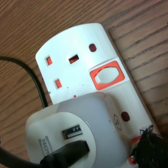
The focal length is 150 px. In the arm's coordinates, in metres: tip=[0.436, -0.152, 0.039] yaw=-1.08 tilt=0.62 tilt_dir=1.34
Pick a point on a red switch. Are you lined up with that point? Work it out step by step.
Red switch: at (134, 140)
Spot straight below the gripper: (67, 138)
Offset right in the picture ~ 0.037 m
Offset up in the picture ~ -0.004 m
Picture right, in the arm's axes = (cos(yaw), sin(yaw)) = (cos(-1.08), sin(-1.08)) = (0.471, -0.882)
Picture up, in the arm's axes = (-sin(yaw), cos(yaw)) = (0.882, 0.471)
Move = offset right * picture right + offset up * picture up = 0.037 * (0.471, -0.882) + (-0.004) * (0.882, 0.471) = (0.014, -0.035) m
Target = tip + move = (0.436, -0.152) + (0.014, -0.035) = (0.450, -0.187) m
Length of the move = sqrt(0.014**2 + (-0.035)**2) = 0.038 m
Lined up (within 0.02 m)? 0.038 >= 0.02, so no
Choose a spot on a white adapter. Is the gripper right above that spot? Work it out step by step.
White adapter: at (60, 126)
Spot straight below the gripper: (67, 138)
Offset right in the picture ~ 0.000 m
Offset up in the picture ~ 0.010 m
Picture right, in the arm's axes = (cos(yaw), sin(yaw)) = (cos(-1.08), sin(-1.08)) = (0.471, -0.882)
Picture up, in the arm's axes = (-sin(yaw), cos(yaw)) = (0.882, 0.471)
Move = offset right * picture right + offset up * picture up = 0.000 * (0.471, -0.882) + 0.010 * (0.882, 0.471) = (0.009, 0.005) m
Target = tip + move = (0.436, -0.152) + (0.009, 0.005) = (0.445, -0.147) m
Length of the move = sqrt(0.009**2 + 0.005**2) = 0.010 m
Lined up (within 0.02 m)? 0.010 < 0.02, so yes
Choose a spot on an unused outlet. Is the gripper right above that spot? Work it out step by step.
Unused outlet: at (60, 70)
Spot straight below the gripper: (67, 138)
Offset right in the picture ~ -0.021 m
Offset up in the picture ~ 0.044 m
Picture right, in the arm's axes = (cos(yaw), sin(yaw)) = (cos(-1.08), sin(-1.08)) = (0.471, -0.882)
Picture up, in the arm's axes = (-sin(yaw), cos(yaw)) = (0.882, 0.471)
Move = offset right * picture right + offset up * picture up = -0.021 * (0.471, -0.882) + 0.044 * (0.882, 0.471) = (0.029, 0.039) m
Target = tip + move = (0.436, -0.152) + (0.029, 0.039) = (0.465, -0.113) m
Length of the move = sqrt(0.029**2 + 0.039**2) = 0.049 m
Lined up (within 0.02 m)? 0.049 >= 0.02, so no
